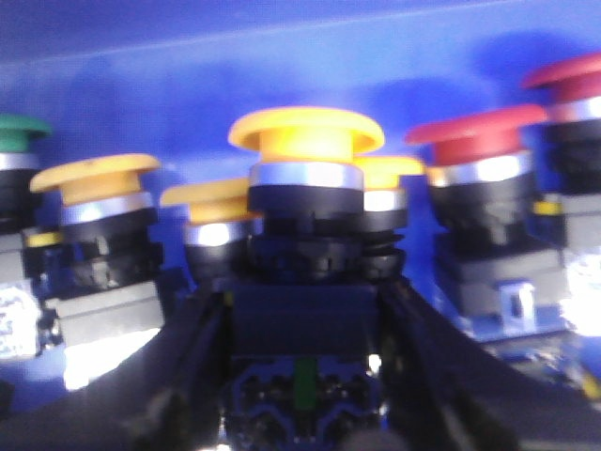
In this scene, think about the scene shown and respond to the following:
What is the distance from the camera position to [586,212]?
12.8 centimetres

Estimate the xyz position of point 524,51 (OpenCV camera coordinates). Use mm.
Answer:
(74, -51, 154)

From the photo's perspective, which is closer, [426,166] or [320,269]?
[320,269]

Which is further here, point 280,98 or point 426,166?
point 280,98

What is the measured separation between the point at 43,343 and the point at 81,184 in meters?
0.052

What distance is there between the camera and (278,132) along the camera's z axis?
4.36 inches

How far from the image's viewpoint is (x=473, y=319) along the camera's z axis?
0.129 meters

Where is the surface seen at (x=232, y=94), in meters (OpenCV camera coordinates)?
(-0.025, -0.039, 0.165)

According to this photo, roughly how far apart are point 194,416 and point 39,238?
0.093m

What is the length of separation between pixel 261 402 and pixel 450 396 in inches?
1.82

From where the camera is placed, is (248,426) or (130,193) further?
(130,193)

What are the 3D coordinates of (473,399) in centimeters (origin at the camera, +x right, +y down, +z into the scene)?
(2.5, 2.8, 6.7)

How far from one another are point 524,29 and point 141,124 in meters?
0.136

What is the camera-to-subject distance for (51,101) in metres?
0.170

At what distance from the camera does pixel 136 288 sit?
139 mm

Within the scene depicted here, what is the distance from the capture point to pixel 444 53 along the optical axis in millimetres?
157

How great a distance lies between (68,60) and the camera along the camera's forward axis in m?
0.168

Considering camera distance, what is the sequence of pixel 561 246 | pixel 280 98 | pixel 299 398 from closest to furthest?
pixel 299 398 → pixel 561 246 → pixel 280 98

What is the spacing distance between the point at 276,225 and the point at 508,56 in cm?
10.2

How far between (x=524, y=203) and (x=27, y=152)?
0.152 metres

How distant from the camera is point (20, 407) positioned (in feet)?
0.542

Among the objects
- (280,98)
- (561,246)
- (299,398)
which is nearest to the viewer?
(299,398)

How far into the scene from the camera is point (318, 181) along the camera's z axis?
0.347 ft
